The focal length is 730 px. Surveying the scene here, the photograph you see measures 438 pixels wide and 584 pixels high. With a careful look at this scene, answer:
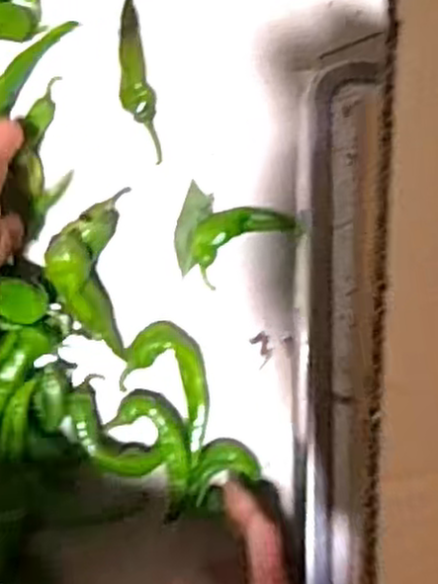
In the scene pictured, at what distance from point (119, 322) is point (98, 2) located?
0.238 meters

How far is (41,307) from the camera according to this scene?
0.486 m

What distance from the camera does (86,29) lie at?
51.2 cm

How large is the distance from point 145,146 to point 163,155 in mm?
15

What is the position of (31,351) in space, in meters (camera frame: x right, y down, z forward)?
(-0.126, 0.039, 0.490)

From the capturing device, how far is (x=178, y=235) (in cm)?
53.1

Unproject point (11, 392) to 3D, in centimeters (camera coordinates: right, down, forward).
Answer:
(-13.7, 6.6, 48.6)

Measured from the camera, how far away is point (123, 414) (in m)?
0.525

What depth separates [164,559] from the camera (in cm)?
54.7

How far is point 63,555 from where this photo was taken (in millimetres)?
554

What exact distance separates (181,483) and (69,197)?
211mm

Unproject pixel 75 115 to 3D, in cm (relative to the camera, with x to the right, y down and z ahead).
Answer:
(-10.5, -12.9, 51.6)

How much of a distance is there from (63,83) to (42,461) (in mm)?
264

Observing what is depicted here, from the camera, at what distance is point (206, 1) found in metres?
0.515

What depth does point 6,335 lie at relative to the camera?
1.641 ft

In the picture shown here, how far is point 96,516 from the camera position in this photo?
1.795ft
